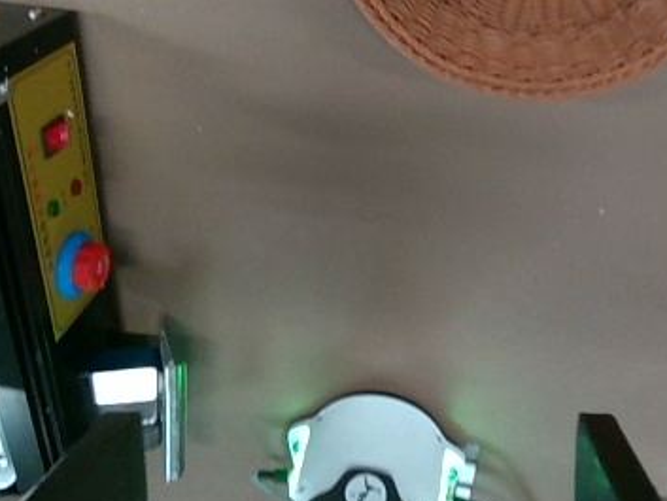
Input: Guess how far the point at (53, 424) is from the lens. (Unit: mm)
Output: Roughly 686 millimeters.
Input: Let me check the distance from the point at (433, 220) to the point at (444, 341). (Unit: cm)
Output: Roughly 13.6 centimeters.
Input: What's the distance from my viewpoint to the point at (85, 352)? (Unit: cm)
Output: That's 70.8 centimeters.
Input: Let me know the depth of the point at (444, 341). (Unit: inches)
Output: Roughly 27.9 inches.
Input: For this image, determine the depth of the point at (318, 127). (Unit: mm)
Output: That's 611 millimeters.
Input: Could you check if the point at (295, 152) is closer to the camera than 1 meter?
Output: Yes
